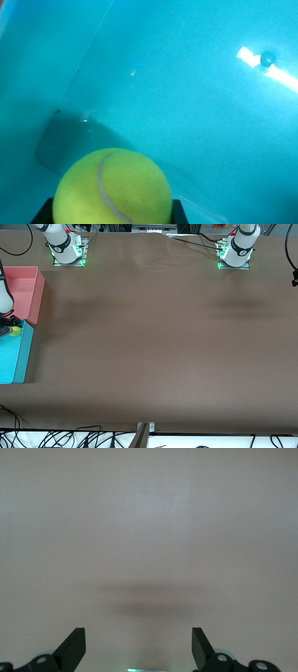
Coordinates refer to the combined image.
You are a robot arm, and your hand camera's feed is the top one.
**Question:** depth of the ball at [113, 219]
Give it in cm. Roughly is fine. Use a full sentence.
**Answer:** The distance from the camera to the ball at [113, 219] comes out to 11 cm.

